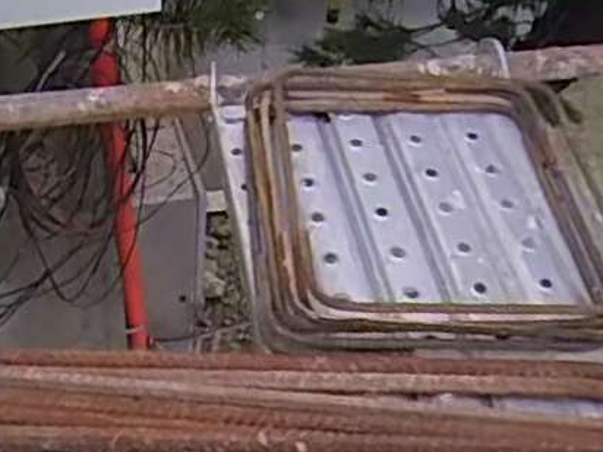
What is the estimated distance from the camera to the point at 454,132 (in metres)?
1.016

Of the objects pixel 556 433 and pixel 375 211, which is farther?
pixel 375 211

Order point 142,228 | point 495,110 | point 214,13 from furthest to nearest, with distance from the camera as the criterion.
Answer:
point 142,228 → point 214,13 → point 495,110

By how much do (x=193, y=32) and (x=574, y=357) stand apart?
1744 millimetres

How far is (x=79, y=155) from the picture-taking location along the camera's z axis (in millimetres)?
2247

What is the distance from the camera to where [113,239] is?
8.538 feet

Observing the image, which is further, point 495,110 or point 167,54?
point 167,54

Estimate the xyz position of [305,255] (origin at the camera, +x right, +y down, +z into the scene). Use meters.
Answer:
(0.003, 0.028, 0.828)

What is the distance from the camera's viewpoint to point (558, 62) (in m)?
1.139

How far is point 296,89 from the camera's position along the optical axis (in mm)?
989

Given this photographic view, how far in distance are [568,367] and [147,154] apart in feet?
6.077

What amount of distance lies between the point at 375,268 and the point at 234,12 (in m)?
1.590

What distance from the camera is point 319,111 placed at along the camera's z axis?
3.299 ft

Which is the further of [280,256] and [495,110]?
[495,110]

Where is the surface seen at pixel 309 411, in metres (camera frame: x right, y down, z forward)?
(0.006, 0.159, 0.749)

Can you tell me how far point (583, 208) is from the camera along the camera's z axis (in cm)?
91.5

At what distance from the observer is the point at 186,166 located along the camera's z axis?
8.738 feet

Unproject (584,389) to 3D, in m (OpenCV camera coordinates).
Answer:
(0.244, 0.142, 0.789)

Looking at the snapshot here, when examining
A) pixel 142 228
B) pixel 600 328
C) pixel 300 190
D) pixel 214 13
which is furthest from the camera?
pixel 142 228

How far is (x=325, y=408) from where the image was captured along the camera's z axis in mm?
752

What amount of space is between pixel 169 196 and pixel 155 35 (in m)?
0.533

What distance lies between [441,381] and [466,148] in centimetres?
32.5

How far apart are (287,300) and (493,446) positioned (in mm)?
207
